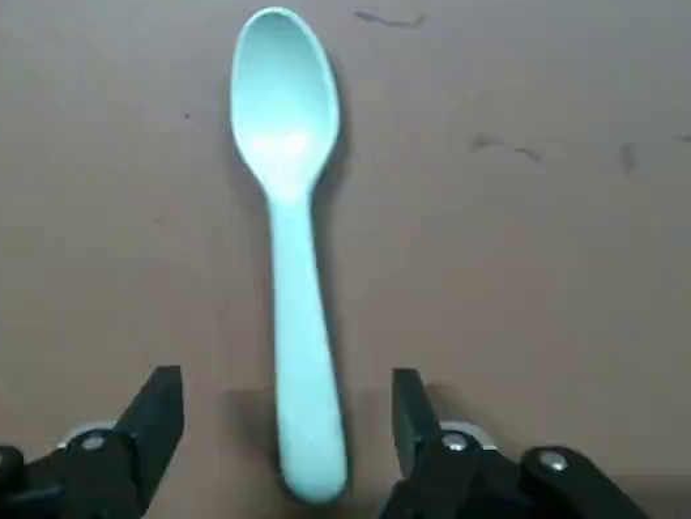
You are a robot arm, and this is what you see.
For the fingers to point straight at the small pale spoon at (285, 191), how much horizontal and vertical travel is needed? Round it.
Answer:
0 centimetres left; 6 centimetres up
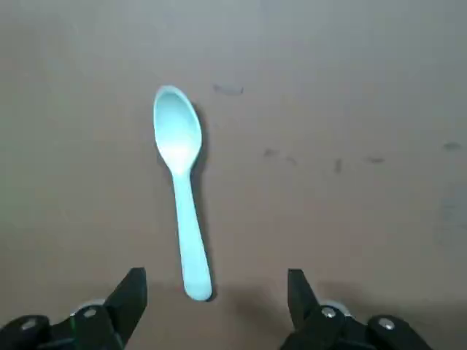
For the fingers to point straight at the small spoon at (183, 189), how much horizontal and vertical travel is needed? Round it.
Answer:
3 centimetres left; 4 centimetres up
